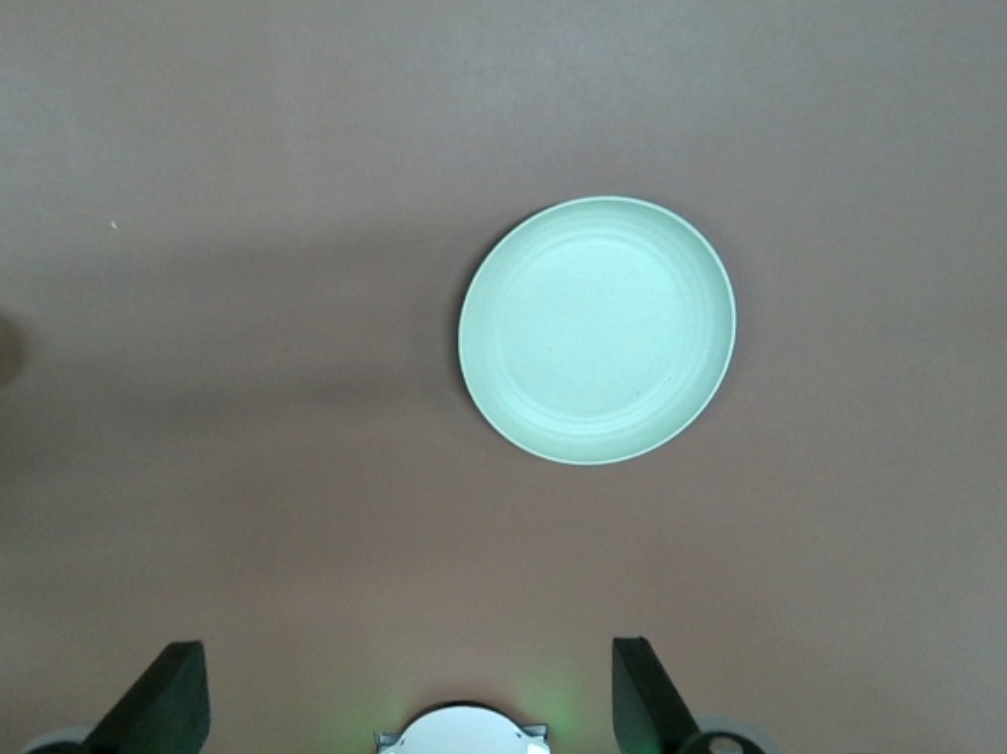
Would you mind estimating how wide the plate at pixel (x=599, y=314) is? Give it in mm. Roughly 224 mm.
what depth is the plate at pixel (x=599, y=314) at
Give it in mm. 567 mm.
